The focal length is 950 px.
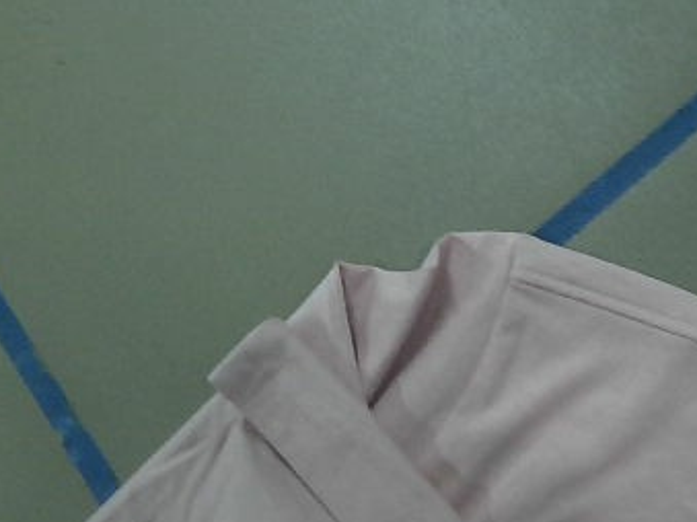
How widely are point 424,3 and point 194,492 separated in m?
0.190

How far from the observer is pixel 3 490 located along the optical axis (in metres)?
0.346

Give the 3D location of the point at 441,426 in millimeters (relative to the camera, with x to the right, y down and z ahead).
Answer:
(30, 53, 302)

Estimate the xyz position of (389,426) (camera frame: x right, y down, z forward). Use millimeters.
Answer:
(13, 54, 308)

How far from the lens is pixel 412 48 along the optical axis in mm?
343

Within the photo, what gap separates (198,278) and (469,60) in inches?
4.88

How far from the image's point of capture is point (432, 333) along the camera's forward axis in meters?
0.311

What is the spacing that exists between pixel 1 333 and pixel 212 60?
0.128 meters

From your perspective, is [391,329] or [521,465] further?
[391,329]

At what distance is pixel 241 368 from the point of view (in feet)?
1.082

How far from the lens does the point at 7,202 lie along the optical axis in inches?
15.03

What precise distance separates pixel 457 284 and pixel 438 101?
6.8 centimetres

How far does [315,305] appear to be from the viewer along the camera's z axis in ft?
1.076

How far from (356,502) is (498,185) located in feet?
0.374

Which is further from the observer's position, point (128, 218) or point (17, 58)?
point (17, 58)

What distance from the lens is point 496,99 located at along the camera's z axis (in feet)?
1.075

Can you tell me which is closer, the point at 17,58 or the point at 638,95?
the point at 638,95

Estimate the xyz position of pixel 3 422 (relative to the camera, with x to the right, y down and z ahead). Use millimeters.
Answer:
(-122, 58, 354)

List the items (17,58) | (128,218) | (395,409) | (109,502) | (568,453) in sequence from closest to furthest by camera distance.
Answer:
(568,453) → (395,409) → (109,502) → (128,218) → (17,58)

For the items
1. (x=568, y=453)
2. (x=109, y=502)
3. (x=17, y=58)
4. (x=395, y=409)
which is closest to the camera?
(x=568, y=453)

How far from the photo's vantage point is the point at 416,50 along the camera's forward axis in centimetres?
34.2

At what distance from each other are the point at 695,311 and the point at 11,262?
0.250m

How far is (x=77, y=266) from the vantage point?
364 millimetres
